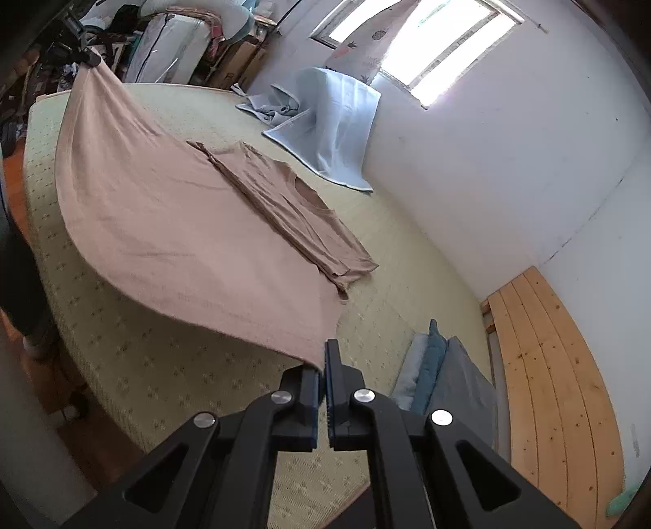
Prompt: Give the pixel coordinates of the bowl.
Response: I don't see the bowl anywhere in the frame.

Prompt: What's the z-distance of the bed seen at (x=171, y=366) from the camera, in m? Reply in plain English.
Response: It's 0.259 m away.

